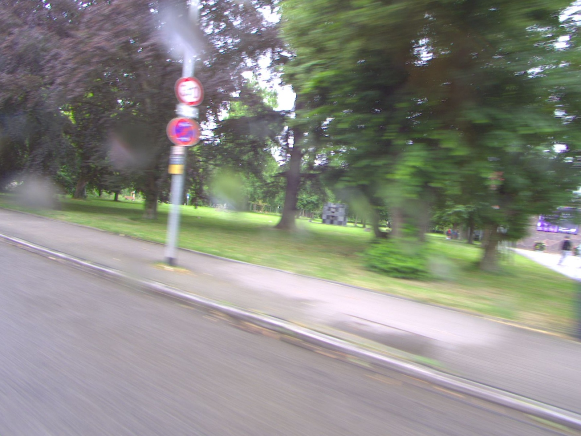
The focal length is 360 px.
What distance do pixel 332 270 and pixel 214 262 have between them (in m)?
3.10

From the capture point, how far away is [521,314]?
21.0ft

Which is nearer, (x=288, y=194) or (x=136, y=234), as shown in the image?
(x=136, y=234)

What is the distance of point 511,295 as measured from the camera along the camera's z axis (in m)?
7.92

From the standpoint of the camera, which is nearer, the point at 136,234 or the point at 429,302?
the point at 429,302

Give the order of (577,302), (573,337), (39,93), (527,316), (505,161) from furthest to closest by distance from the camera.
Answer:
1. (39,93)
2. (505,161)
3. (577,302)
4. (527,316)
5. (573,337)

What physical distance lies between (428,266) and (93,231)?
11398 mm

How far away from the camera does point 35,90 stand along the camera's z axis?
16535 mm

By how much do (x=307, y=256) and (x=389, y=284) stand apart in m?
3.88

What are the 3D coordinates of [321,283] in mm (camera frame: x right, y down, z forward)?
(688, 1389, 7817)

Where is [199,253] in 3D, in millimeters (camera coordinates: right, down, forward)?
(-2587, 977, 10440)

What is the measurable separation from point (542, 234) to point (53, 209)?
57.7 m

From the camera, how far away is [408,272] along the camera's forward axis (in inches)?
337

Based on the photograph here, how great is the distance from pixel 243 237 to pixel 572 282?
12.8m

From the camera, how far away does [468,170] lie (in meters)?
8.39

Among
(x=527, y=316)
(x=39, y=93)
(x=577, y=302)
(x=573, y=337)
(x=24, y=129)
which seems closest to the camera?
(x=573, y=337)

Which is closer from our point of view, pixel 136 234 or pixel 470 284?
pixel 470 284

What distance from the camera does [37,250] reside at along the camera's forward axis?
31.6ft

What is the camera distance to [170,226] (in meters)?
17.4

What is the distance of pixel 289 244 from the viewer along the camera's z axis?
1516 centimetres

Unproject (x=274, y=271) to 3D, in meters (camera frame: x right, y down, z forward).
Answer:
(-0.37, 1.27, 8.79)

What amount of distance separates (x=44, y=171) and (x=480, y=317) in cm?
2095

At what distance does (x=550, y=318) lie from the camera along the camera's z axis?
20.8ft
